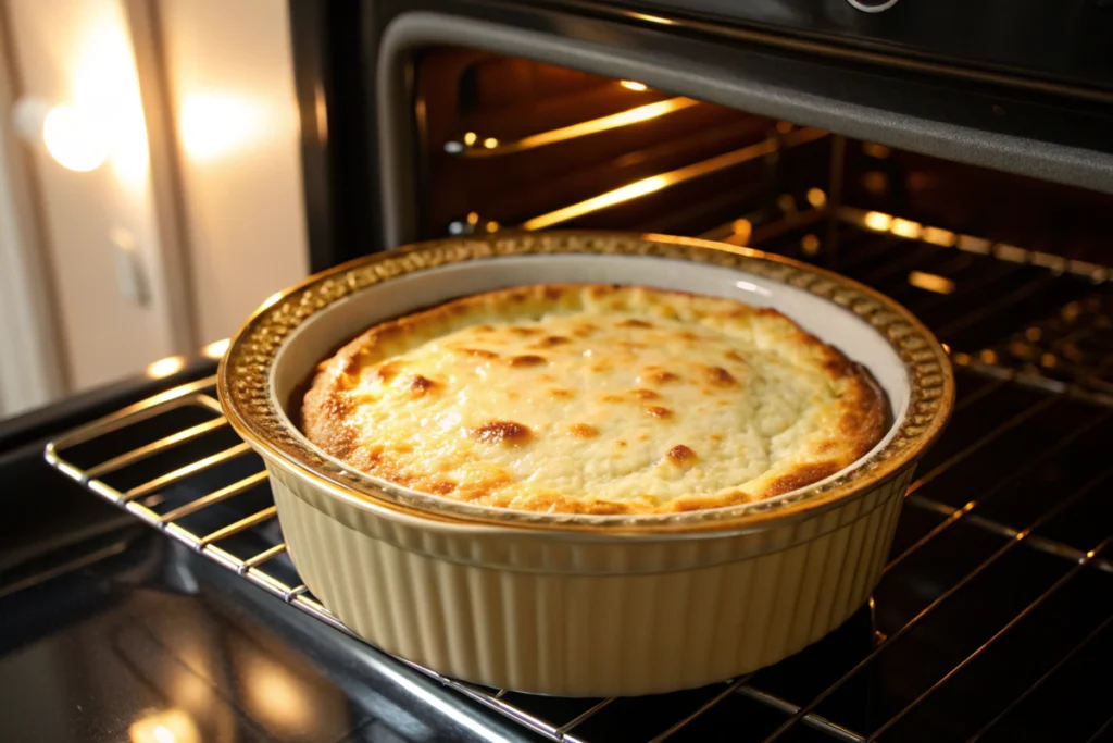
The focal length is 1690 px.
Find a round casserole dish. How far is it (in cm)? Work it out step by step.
Position in the image: (580, 560)
Edges: (269, 466), (897, 505)
Size in pixels = √((897 - 269)² + (505 - 466)²) = 629 px
Physical size ≈ 21.2 cm
Distance = focal length · physical size / size in pixels = 1690 · 21.2 / 629 = 57.0 cm
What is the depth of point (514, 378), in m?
0.65
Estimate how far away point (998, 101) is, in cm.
52.9
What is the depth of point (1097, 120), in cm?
51.1
